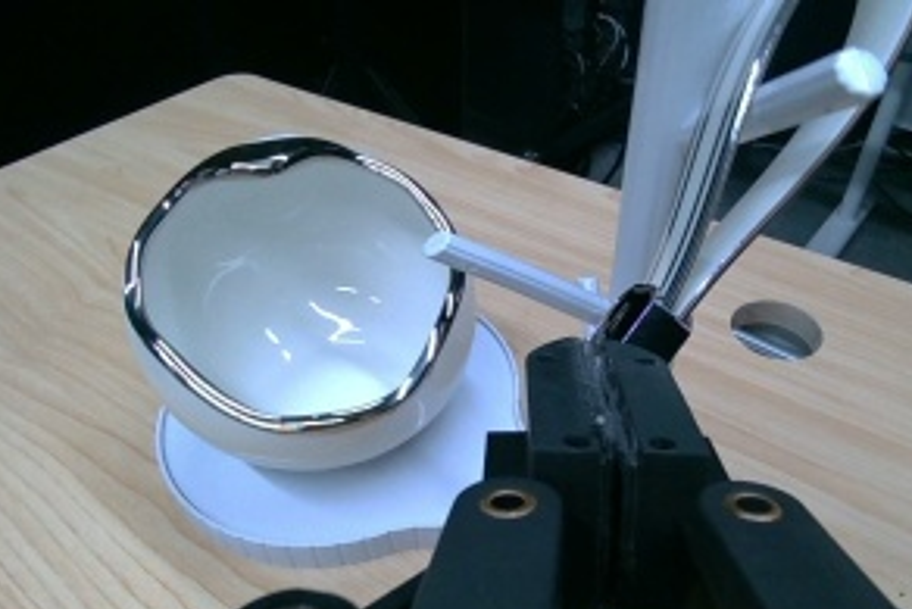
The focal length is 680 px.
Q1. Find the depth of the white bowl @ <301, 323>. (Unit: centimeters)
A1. roughly 31.5 centimeters

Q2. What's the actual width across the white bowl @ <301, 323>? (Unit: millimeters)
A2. roughly 124 millimeters

